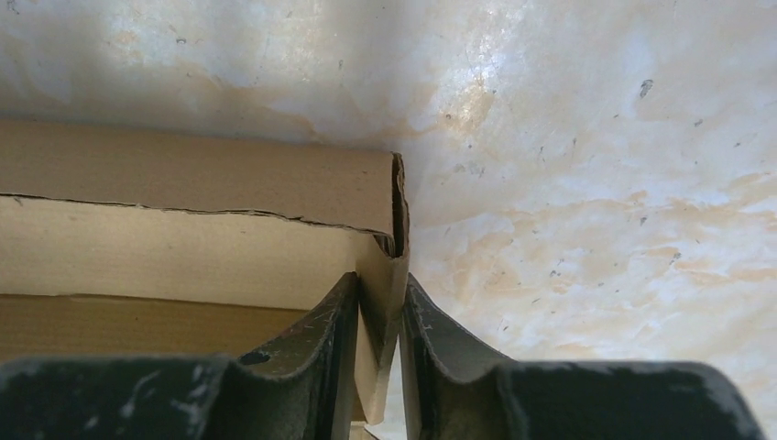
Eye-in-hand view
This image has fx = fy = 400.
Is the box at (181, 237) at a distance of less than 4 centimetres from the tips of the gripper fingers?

no

